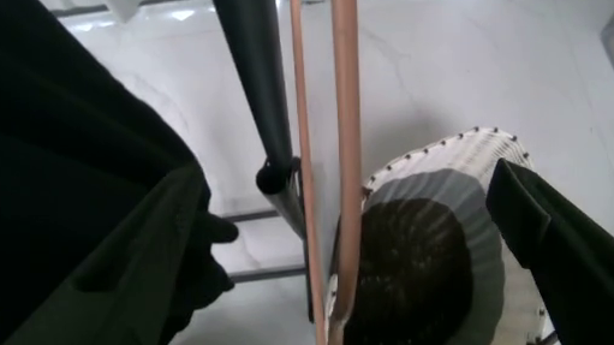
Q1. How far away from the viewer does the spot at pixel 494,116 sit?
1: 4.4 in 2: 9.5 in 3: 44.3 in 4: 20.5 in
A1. 3

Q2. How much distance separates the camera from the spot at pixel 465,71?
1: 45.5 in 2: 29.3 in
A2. 1

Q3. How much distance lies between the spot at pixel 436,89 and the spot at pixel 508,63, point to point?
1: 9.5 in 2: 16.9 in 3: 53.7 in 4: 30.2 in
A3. 1

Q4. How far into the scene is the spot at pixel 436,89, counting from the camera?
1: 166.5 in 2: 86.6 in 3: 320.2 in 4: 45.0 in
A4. 4

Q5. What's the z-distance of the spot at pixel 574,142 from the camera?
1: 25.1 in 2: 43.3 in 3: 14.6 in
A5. 2

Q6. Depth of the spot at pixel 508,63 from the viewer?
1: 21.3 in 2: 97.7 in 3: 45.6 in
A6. 3

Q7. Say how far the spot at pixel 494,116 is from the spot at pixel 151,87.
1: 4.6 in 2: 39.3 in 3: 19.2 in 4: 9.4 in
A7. 2

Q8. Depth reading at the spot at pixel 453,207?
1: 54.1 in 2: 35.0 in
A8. 2

